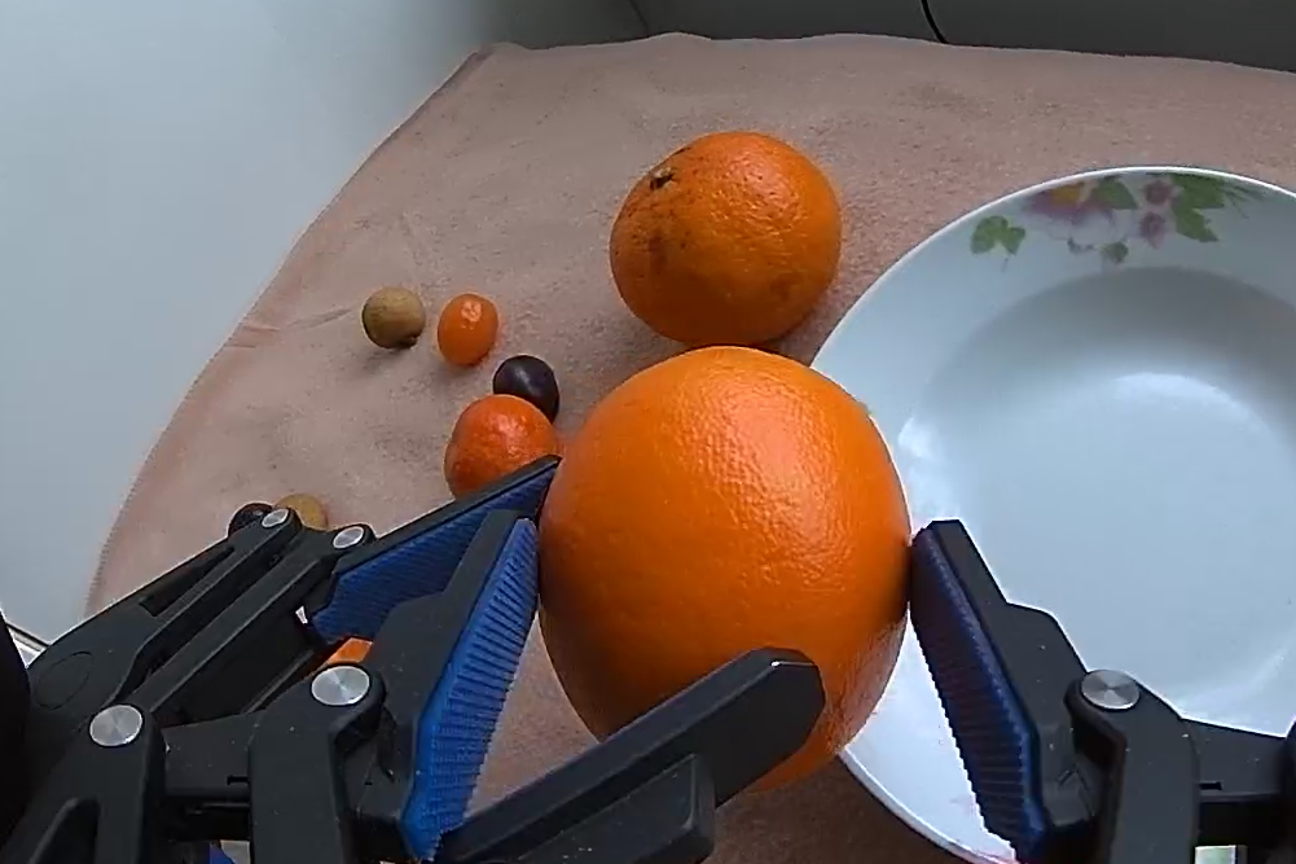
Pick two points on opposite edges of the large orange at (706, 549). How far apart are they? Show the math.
Actual size ≈ 5.7 cm
Endpoints: (545, 502), (902, 608)
Apparent size = sqrt((902 - 545)^2 + (608 - 502)^2) = 372 px
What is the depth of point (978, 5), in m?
0.433
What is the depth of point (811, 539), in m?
0.107
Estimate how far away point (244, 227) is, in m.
0.404
